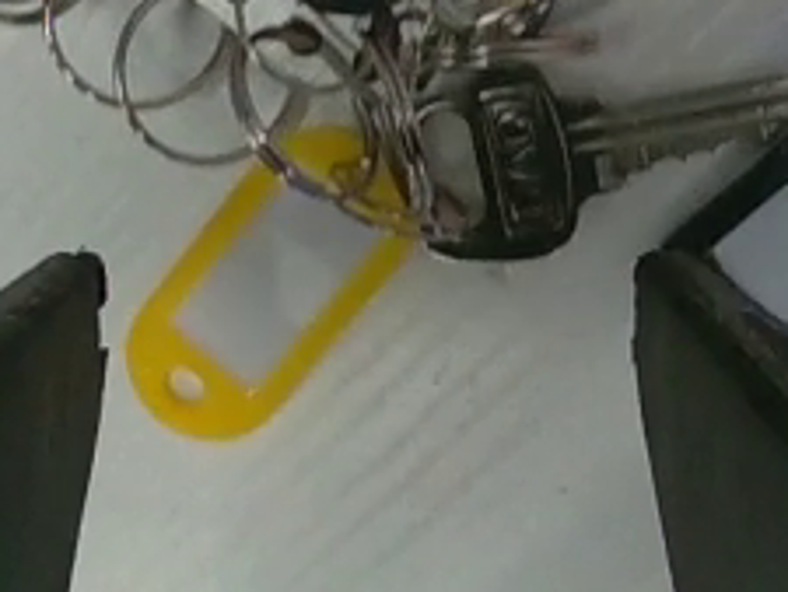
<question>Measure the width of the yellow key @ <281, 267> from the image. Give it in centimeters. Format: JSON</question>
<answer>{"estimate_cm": 2.2}</answer>
